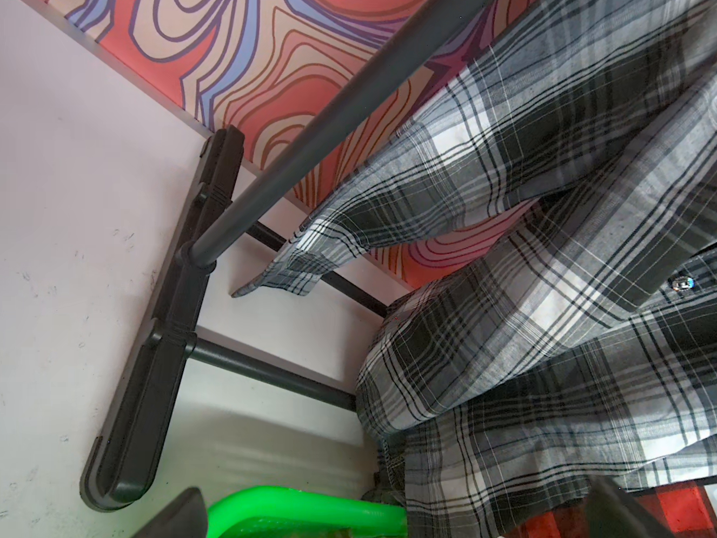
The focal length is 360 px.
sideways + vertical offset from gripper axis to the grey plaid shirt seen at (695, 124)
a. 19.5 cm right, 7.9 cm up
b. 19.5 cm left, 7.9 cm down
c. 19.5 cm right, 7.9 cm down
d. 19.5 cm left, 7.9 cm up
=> a.
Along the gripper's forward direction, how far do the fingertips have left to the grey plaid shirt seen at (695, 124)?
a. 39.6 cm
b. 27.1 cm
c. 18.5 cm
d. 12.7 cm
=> c.
